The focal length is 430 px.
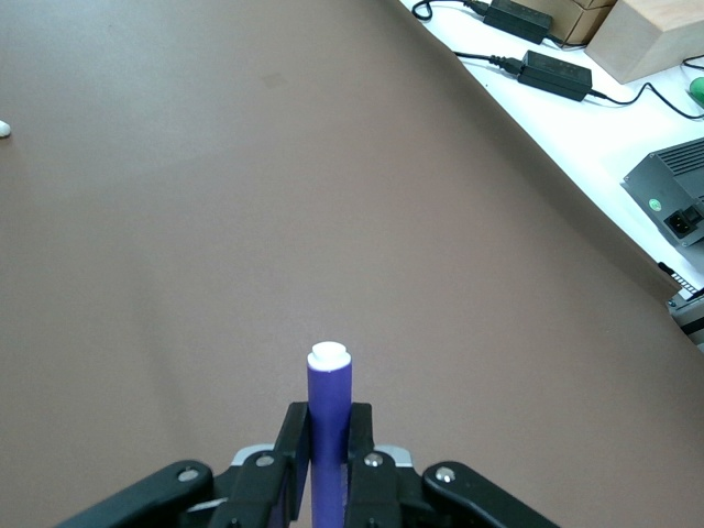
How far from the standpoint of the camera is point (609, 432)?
0.386m

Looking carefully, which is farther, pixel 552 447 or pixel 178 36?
pixel 178 36

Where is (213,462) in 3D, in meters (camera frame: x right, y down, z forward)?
(-0.108, 0.149, 0.325)

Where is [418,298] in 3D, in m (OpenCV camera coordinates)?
(0.063, 0.030, 0.424)

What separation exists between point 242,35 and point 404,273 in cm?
41.3

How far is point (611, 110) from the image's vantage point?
0.651 m

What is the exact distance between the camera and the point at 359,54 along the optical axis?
60.4cm

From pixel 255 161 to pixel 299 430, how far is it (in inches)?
15.42

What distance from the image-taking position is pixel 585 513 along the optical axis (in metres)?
0.349

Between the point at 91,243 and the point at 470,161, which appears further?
the point at 470,161

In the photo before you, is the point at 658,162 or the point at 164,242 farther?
the point at 658,162

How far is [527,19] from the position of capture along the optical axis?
0.687 m

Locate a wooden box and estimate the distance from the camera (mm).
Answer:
(648, 33), 640 mm

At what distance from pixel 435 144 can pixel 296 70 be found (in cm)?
21.0

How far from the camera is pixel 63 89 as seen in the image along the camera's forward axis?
0.487m

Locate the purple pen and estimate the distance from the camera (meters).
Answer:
[327,391], 0.144 meters

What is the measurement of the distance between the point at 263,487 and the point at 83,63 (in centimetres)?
59.4

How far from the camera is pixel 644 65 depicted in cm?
67.9

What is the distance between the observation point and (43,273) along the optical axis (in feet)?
1.236
